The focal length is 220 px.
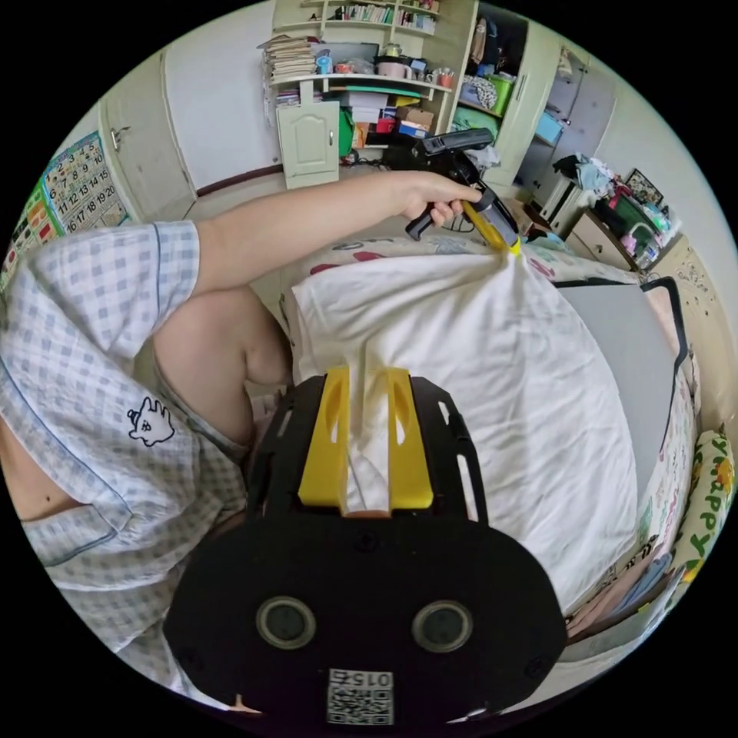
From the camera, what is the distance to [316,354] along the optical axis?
0.567ft

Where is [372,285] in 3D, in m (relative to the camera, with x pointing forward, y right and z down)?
(0.192, 0.002, -0.082)

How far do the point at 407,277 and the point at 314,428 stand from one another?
0.175 m

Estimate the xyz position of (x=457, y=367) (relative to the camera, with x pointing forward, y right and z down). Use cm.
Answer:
(16.9, 7.1, -0.5)

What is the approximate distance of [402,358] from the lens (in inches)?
6.63

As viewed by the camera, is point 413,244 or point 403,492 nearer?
point 403,492

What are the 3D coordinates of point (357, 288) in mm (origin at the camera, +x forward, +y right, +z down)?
(190, -11, -78)

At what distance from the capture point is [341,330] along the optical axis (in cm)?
17.6

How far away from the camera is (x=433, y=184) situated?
0.185 m

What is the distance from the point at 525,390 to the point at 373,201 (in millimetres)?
235

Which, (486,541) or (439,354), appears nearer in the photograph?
(486,541)

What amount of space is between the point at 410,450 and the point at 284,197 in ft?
0.746

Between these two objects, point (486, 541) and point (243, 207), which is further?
point (243, 207)

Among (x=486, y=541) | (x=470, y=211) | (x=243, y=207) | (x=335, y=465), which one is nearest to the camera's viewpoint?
(x=486, y=541)

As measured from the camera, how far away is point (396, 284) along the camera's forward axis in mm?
195

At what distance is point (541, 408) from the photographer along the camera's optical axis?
15.9cm

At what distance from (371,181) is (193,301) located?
21.2 centimetres

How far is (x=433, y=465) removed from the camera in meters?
0.068

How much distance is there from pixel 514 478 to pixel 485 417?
0.056 m

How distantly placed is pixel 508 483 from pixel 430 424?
11.8cm

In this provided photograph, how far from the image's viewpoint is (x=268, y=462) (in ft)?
0.229

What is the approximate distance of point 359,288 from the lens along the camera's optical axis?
190 mm

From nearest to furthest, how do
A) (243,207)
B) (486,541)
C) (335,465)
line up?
1. (486,541)
2. (335,465)
3. (243,207)
